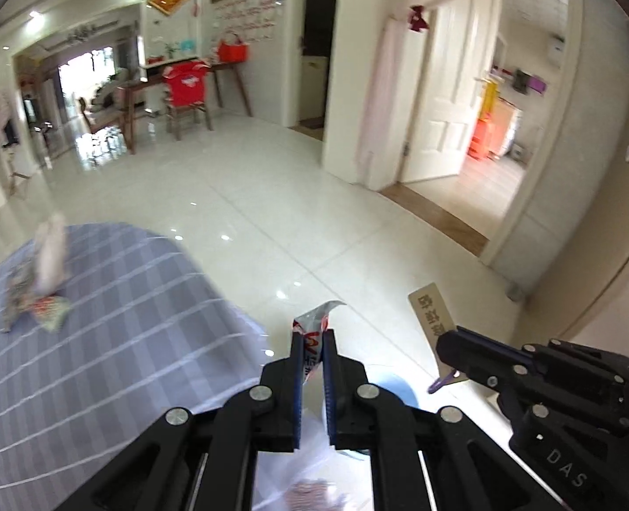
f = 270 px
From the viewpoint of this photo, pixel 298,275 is 1.132 m away.
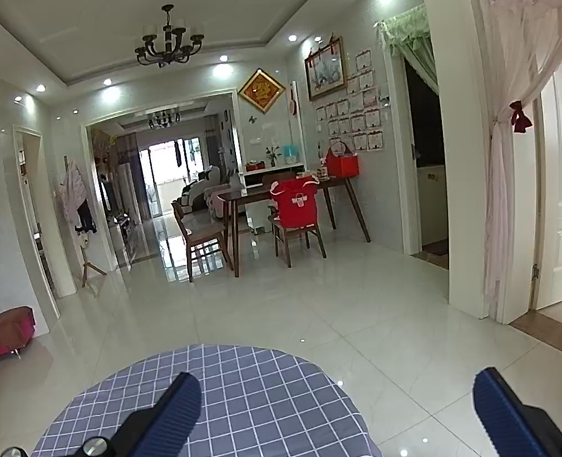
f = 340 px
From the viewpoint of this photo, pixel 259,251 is 3.822 m away.
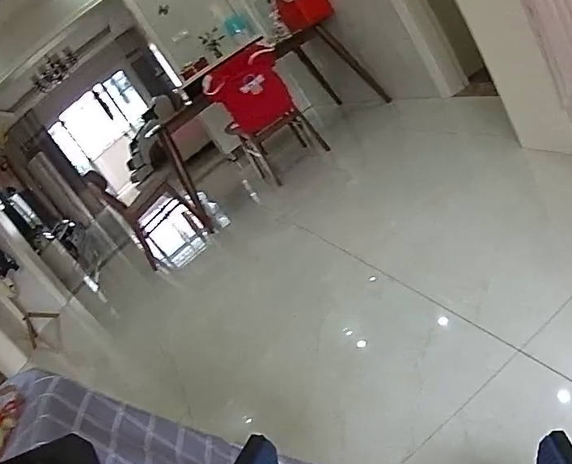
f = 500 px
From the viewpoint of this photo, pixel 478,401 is 0.912 m away.
